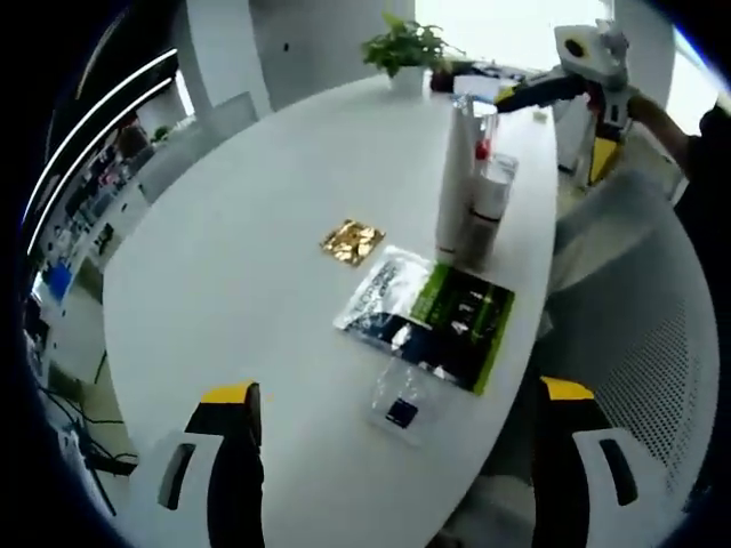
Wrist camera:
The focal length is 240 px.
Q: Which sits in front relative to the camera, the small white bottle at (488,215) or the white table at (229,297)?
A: The small white bottle.
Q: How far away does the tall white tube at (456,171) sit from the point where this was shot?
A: 16.3 cm.
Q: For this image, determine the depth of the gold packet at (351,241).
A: 30.6 cm.
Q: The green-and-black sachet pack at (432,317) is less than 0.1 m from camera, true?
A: No.
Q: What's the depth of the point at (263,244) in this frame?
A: 32.1 cm.
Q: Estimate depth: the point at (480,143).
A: 18.5 cm.
